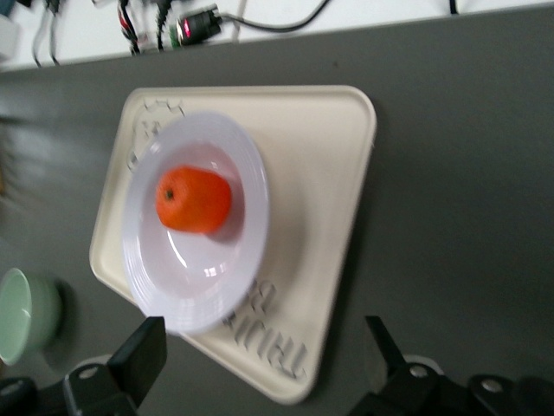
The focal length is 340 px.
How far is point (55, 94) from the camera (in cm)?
66.6
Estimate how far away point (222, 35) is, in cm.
41.1
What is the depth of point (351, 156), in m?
0.279
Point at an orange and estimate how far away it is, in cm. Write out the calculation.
Position in the image: (193, 195)
Opposite edges: (156, 195), (231, 204)
Apparent size = sqrt((231 - 156)^2 + (204 - 195)^2) = 76 px
True size ≈ 7.3 cm
Depth = focal length * true size / apparent size = 340 * 7.3 / 76 = 32.7 cm
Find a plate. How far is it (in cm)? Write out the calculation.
Position in the image: (189, 279)
Opposite edges: (195, 113), (195, 333)
Apparent size = 333 - 113 = 220 px
True size ≈ 22.3 cm
Depth = focal length * true size / apparent size = 340 * 22.3 / 220 = 34.5 cm
